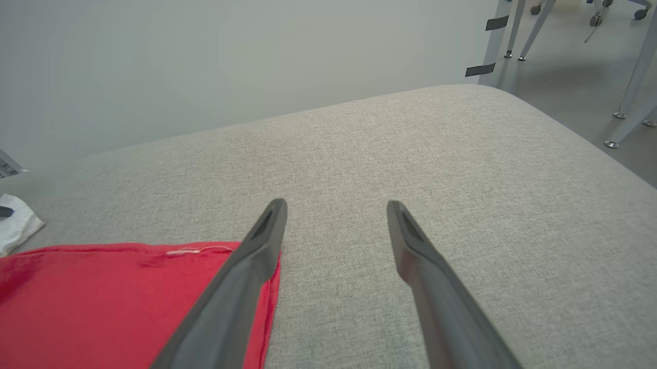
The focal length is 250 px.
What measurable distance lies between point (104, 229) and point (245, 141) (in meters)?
0.17

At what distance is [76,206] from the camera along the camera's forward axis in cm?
26.4

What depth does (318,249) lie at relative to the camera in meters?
0.19

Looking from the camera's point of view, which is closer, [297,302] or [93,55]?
[297,302]

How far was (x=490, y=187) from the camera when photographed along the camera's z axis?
0.704 feet

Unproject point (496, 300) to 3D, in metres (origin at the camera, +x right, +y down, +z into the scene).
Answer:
(0.103, 0.072, 0.151)

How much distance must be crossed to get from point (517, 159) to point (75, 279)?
40.0 centimetres

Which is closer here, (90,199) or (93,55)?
(90,199)

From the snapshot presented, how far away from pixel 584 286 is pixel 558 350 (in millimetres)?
48

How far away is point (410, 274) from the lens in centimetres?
8.1

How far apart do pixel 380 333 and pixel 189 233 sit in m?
0.17

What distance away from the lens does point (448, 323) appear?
2.41 inches

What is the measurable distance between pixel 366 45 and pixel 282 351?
53.8cm

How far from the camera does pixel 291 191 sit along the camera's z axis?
23.5cm

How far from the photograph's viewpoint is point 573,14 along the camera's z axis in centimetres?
198.2

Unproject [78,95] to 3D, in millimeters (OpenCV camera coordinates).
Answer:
(-535, -189, 517)

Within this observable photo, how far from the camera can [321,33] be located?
1.600 feet

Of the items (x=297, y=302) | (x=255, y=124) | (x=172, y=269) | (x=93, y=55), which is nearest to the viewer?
(x=297, y=302)

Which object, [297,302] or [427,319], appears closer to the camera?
[427,319]

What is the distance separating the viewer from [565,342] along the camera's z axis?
13.2cm

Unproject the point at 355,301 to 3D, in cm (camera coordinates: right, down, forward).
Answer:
(1.8, 7.5, 16.0)

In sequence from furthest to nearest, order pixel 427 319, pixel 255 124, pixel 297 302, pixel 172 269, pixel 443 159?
1. pixel 255 124
2. pixel 443 159
3. pixel 172 269
4. pixel 297 302
5. pixel 427 319

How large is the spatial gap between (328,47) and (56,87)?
57.6cm
